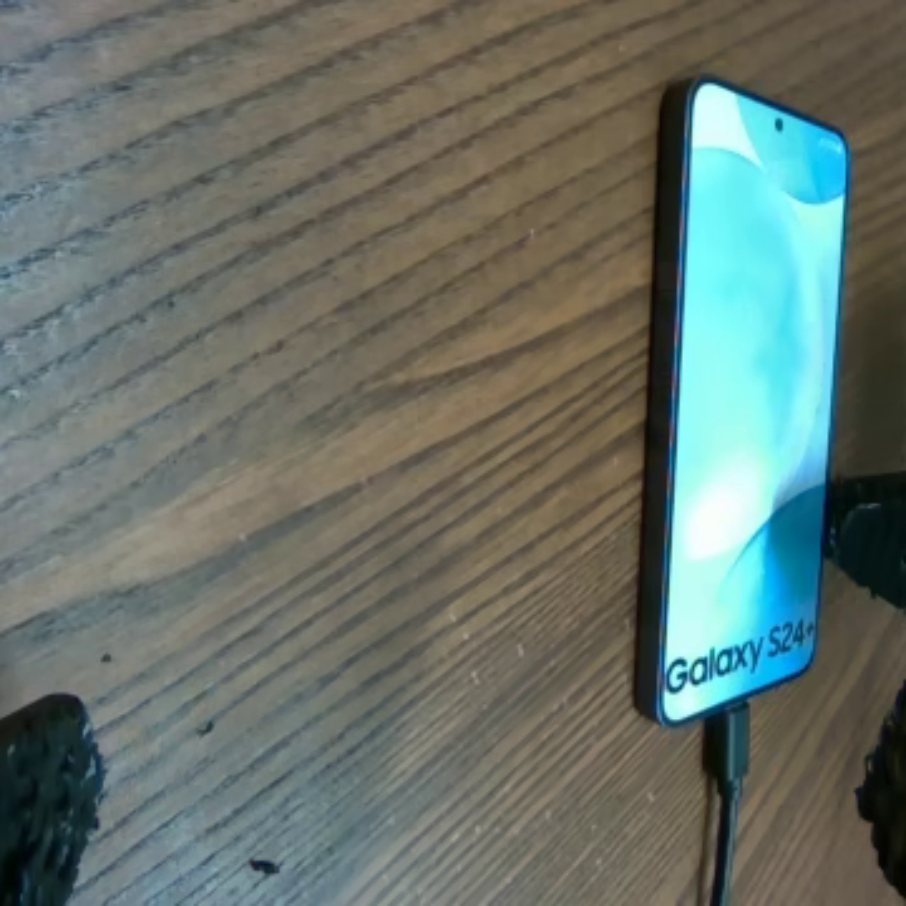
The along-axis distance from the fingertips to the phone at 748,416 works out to 124 mm.
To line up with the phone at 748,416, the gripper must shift right.
